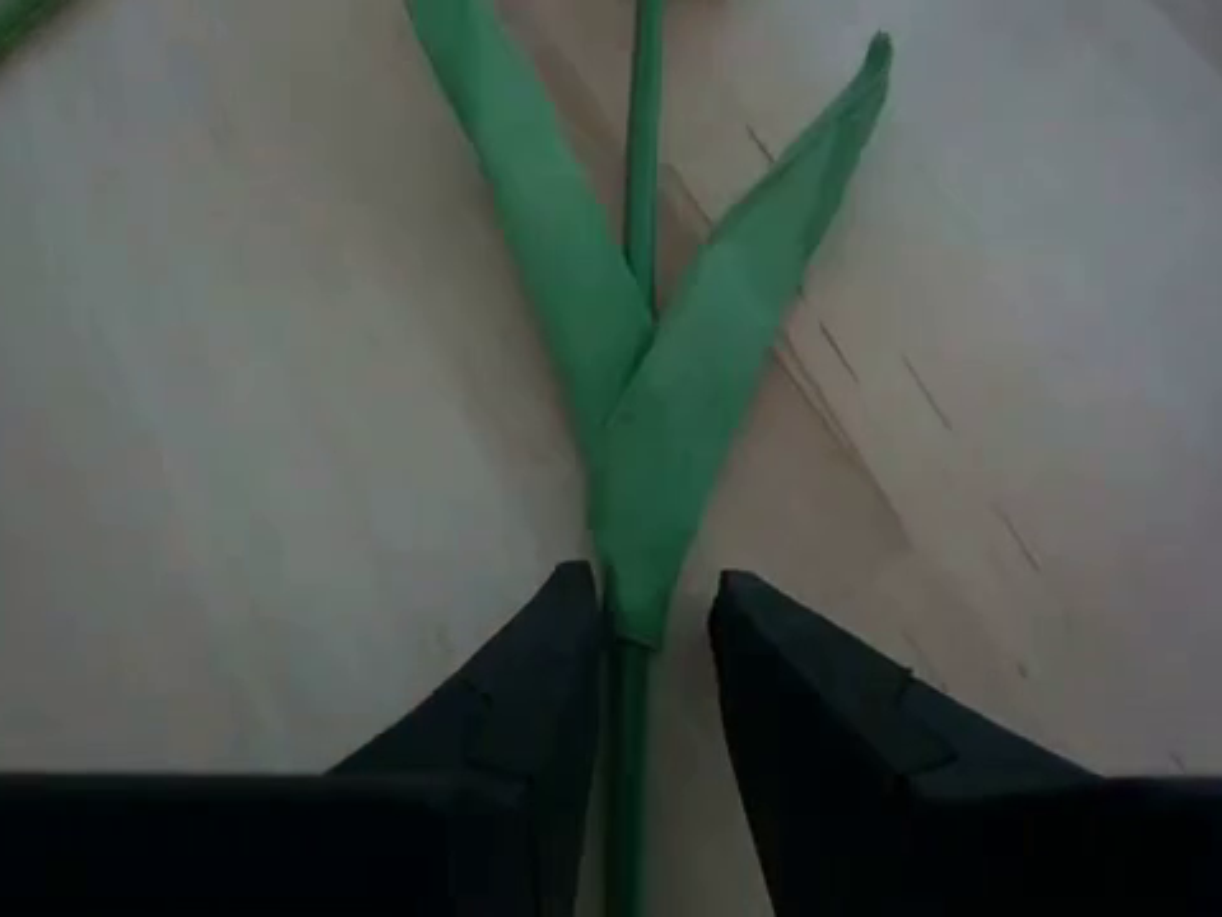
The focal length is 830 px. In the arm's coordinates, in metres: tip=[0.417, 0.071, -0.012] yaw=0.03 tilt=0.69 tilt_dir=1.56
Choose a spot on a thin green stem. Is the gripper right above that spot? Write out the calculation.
Thin green stem: at (630, 739)
Where the gripper would land: (662, 601)
Error right in the picture ≈ -0.005 m
Error up in the picture ≈ -0.017 m
Picture right, in the arm's axes = (cos(yaw), sin(yaw)) = (cos(0.03), sin(0.03)) = (1.000, 0.030)
Picture up, in the arm's axes = (-sin(yaw), cos(yaw)) = (-0.030, 1.000)
Move = error right × picture right + error up × picture up = -0.005 × (1.000, 0.030) + (-0.017) × (-0.030, 1.000) = (-0.004, -0.017) m
Goal = tip + move = (0.417, 0.071) + (-0.004, -0.017) = (0.413, 0.054) m
Distance to move = √((-0.004)² + (-0.017)²) = 0.017 m
Lined up (within 0.02 m)? 0.017 < 0.02, so yes
